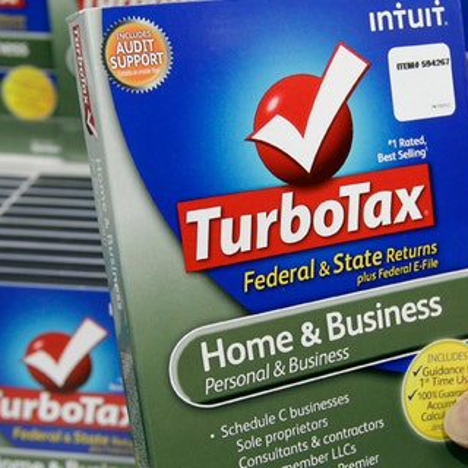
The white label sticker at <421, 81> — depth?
0.489 m
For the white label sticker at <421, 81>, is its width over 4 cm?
no
